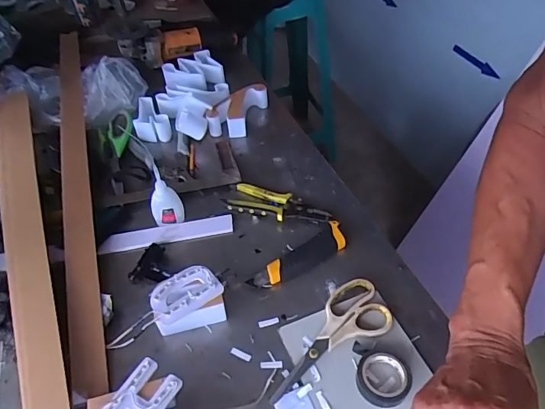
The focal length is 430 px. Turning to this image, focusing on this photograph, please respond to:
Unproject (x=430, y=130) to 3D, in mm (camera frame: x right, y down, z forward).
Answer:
(643, -301, 1758)

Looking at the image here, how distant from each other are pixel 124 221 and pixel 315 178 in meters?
0.31

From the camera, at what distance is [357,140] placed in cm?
181.3

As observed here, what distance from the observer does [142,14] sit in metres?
1.07

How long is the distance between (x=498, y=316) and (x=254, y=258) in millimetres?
337

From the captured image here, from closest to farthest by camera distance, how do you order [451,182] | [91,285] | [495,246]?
1. [495,246]
2. [91,285]
3. [451,182]

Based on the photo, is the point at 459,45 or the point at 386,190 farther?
the point at 386,190

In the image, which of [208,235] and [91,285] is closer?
[91,285]

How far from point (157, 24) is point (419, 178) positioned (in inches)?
48.78

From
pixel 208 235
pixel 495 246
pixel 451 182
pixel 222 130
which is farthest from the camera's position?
pixel 451 182

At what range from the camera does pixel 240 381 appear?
49.6 centimetres

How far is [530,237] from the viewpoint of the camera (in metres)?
0.36

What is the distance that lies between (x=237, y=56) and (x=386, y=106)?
948 mm

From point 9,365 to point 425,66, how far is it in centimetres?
162.6

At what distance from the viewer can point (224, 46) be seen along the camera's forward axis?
102.6cm

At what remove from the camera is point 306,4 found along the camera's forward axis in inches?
53.74

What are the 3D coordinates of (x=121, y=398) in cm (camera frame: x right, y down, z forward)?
(-15.5, 19.9, 44.2)

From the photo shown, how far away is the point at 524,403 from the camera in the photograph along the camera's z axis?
289 mm

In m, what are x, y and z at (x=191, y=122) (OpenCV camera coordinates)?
(-0.142, -0.144, 0.754)

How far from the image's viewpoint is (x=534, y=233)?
1.201ft

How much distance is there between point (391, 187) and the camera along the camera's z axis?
5.679ft

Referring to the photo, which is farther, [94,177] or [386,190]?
[386,190]

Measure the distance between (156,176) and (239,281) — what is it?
0.608 ft
